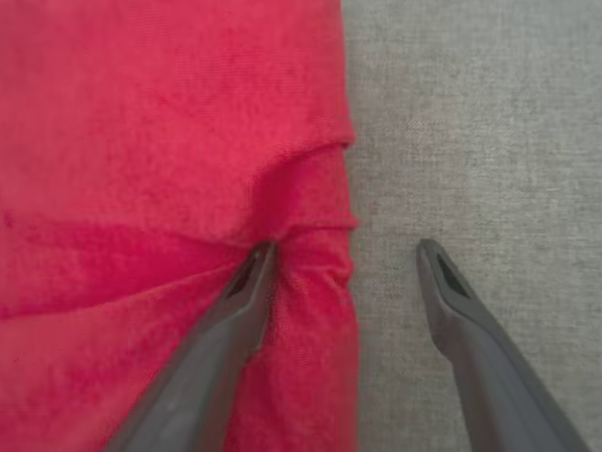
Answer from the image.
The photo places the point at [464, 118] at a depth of 3.9 inches.
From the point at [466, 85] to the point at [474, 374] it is 3.2 inches.
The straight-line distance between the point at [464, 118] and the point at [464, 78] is 0.5 inches.
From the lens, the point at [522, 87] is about 3.7 inches away.
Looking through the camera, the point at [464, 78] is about 3.9 inches away.
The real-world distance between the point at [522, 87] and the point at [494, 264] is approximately 2.1 inches.
